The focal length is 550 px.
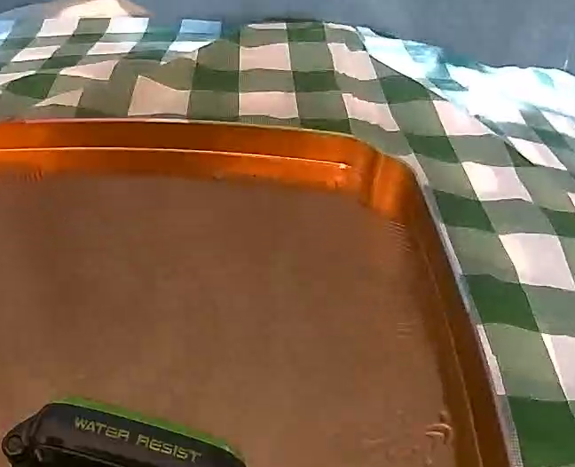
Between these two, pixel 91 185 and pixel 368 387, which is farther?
pixel 91 185

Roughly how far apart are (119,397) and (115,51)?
0.970 feet

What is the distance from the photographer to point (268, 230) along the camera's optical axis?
0.713 feet

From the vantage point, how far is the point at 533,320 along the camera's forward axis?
195 millimetres

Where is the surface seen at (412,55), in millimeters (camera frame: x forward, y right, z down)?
(379, 95, -131)

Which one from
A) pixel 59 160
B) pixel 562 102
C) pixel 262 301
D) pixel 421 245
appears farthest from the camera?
pixel 562 102

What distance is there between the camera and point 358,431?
147 millimetres

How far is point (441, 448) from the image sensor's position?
14.6 centimetres

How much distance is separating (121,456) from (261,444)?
6.2 cm

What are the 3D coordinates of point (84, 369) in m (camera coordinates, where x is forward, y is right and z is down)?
(0.151, -0.060, 0.040)

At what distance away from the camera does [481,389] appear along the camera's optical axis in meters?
0.148

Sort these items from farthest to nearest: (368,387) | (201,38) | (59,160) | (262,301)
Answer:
(201,38)
(59,160)
(262,301)
(368,387)

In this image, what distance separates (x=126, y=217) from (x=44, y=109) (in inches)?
4.50

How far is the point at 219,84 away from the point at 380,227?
0.144 metres

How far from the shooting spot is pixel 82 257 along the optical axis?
193mm

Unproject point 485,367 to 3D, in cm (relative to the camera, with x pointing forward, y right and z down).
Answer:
(14.8, 5.9, 3.4)

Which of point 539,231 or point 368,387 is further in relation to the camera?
point 539,231

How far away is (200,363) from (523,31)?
34.4 centimetres

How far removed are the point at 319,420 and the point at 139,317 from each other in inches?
2.66

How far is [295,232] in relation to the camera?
0.219 metres

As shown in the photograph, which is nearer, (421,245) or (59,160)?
(421,245)

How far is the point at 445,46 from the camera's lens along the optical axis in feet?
1.223

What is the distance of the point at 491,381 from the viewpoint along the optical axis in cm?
14.3
